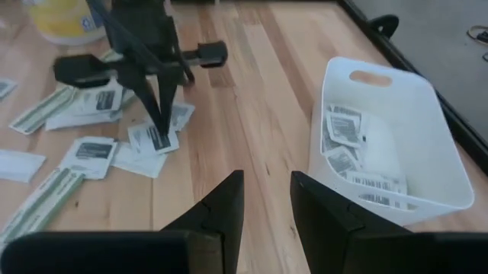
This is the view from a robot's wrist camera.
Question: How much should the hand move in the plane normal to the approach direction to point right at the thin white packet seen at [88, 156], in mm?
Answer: Left 197 mm, then down 68 mm.

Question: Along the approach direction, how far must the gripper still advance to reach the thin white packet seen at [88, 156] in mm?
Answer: 166 mm.

